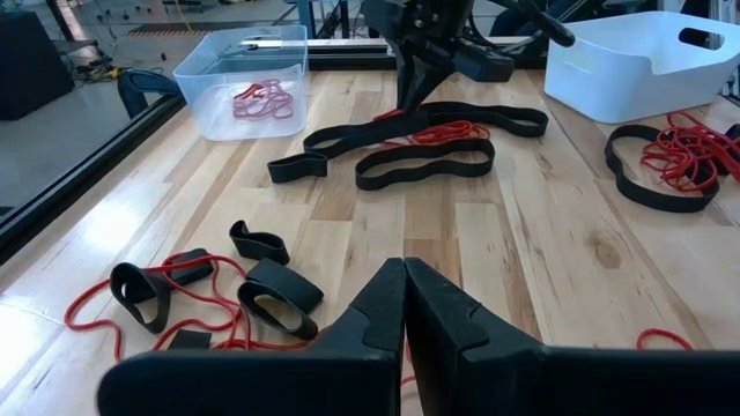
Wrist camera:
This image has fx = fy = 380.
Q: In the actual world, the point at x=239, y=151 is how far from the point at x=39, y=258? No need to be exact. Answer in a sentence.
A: I'd say 8 inches.
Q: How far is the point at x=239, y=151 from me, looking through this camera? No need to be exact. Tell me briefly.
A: About 17 inches.
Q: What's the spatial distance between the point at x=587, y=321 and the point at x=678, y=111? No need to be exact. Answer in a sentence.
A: I get 15 inches.
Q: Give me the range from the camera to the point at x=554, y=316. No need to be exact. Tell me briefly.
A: About 9 inches from the camera.
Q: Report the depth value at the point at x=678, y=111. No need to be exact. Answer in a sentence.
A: It's roughly 18 inches from the lens.
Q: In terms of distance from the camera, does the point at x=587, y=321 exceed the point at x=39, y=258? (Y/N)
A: N.
